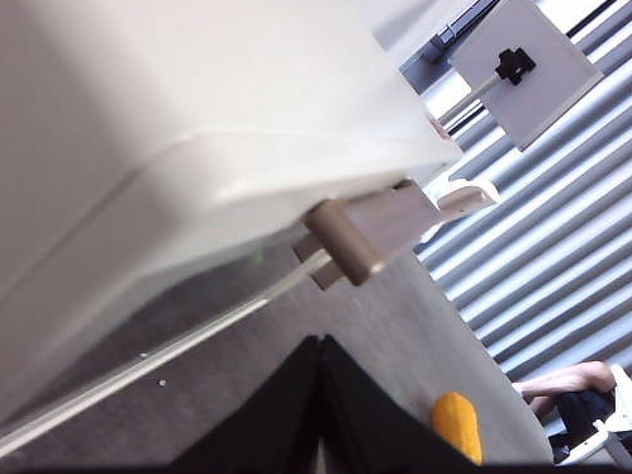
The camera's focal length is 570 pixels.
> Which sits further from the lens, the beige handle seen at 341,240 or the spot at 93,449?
Measured from the camera, the farther of the spot at 93,449 and the beige handle seen at 341,240 is the spot at 93,449.
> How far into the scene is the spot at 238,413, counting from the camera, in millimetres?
The spot at 238,413 appears at a camera distance of 94 millimetres.
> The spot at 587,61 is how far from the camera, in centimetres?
In this image, the depth of the spot at 587,61 is roughly 117 centimetres.
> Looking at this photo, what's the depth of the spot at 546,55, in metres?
Measured from the camera, the spot at 546,55 is 1.21 metres away.
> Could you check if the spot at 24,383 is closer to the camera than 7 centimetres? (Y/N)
N
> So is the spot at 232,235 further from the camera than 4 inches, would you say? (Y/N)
Y
